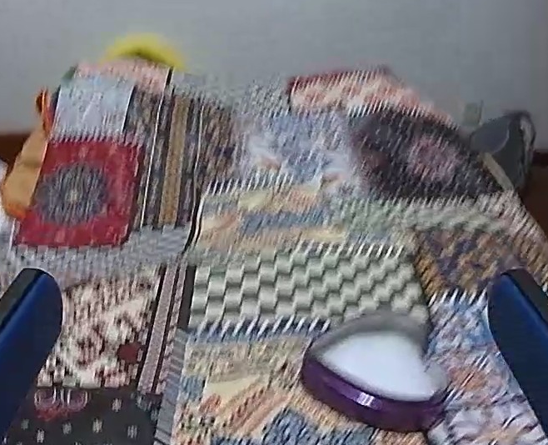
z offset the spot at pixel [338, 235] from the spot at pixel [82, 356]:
17.0 centimeters.
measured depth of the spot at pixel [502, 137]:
166.1 centimeters.
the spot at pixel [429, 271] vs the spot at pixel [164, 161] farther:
The spot at pixel [164, 161].
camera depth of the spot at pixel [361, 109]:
93.1 centimeters.
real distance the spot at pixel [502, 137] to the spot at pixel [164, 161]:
134.2 centimeters.
